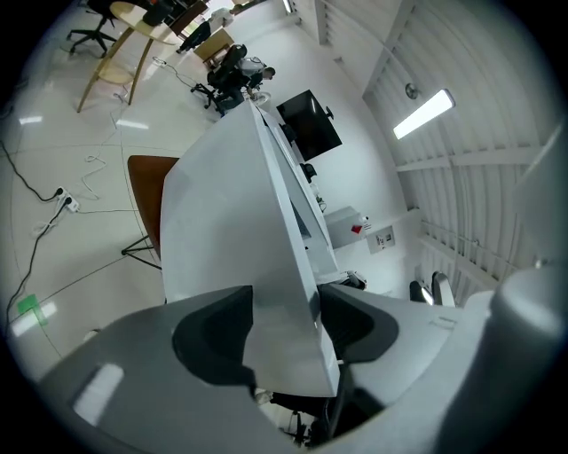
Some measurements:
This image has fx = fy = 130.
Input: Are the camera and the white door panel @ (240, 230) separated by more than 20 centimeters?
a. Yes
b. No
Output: b.
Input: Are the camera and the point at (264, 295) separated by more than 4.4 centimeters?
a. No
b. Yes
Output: b.
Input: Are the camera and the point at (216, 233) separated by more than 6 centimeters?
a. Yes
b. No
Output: a.
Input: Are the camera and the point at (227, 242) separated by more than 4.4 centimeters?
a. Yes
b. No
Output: a.
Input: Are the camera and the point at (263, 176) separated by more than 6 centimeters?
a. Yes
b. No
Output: a.
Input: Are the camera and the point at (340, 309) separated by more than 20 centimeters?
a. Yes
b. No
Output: b.
